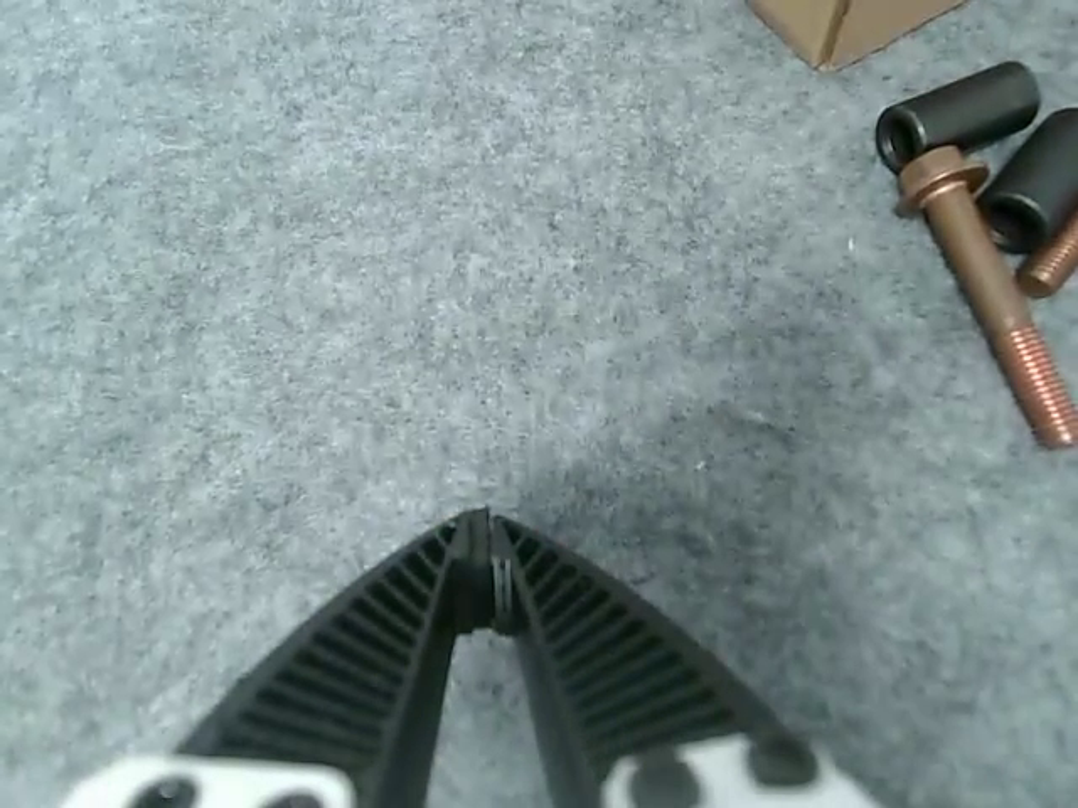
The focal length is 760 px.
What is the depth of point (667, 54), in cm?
22.1
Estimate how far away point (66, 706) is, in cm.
16.4
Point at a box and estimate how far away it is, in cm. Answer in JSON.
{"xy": [829, 32], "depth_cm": 20.1}
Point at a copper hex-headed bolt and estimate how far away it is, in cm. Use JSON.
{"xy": [937, 184], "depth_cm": 18.1}
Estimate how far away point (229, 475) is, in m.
0.181
